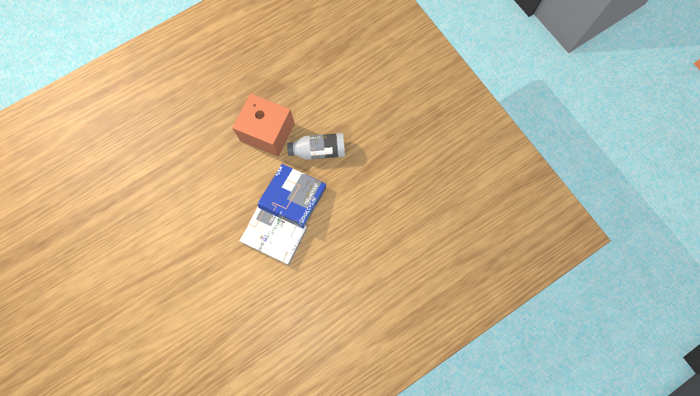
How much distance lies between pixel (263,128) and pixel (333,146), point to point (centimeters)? 16 cm
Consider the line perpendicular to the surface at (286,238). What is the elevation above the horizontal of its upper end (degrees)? 90 deg
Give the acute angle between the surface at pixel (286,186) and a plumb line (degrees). 78 deg
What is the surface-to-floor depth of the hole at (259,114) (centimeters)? 2 cm
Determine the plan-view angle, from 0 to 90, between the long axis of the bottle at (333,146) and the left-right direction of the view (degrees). 5 deg
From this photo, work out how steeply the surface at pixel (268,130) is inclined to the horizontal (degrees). 0 deg
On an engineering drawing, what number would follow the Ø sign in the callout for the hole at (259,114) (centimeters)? 2 cm
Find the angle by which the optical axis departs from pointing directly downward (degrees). 15 deg
